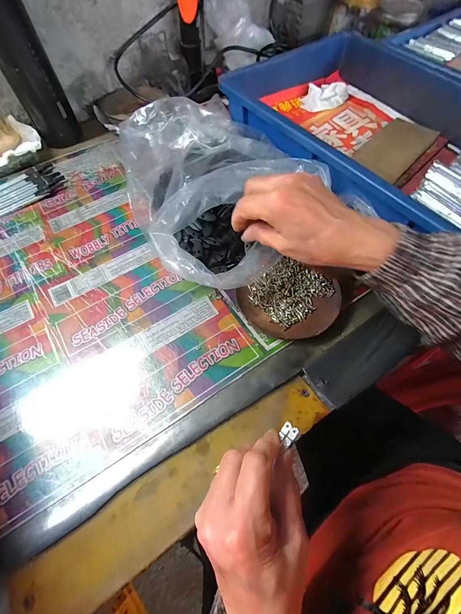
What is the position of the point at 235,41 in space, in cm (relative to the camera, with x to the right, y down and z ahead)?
(0.9, -48.7, 52.9)

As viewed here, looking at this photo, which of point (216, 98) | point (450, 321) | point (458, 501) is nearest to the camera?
point (450, 321)

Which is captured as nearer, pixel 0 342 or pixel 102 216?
pixel 0 342

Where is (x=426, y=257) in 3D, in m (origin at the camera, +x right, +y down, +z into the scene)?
(0.153, -0.039, 0.225)

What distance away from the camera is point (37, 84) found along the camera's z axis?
1.382 ft

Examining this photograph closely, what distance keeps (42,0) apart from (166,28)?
7.58 inches

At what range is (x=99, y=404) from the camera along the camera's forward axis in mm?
284

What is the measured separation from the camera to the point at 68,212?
414mm

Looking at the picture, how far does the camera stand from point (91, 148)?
1.574ft

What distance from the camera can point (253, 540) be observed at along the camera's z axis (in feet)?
0.541

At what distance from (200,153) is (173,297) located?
7.75 inches

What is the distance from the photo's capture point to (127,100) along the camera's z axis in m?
0.511

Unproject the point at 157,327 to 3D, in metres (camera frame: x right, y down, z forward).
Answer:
(-0.082, 0.023, 0.324)

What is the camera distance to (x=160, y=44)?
0.489 meters

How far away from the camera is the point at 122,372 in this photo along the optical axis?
0.981ft

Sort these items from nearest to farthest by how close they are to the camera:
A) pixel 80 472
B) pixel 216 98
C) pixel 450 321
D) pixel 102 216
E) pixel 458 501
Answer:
pixel 450 321 → pixel 80 472 → pixel 458 501 → pixel 102 216 → pixel 216 98

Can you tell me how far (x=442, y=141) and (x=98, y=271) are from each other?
1.836ft

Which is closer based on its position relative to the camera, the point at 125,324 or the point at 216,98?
the point at 125,324

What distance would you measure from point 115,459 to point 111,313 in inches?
6.05

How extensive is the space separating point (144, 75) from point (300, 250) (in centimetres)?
51.6

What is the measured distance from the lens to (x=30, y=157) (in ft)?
1.475

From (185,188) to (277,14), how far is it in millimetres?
553

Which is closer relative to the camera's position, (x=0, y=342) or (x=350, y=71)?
(x=0, y=342)
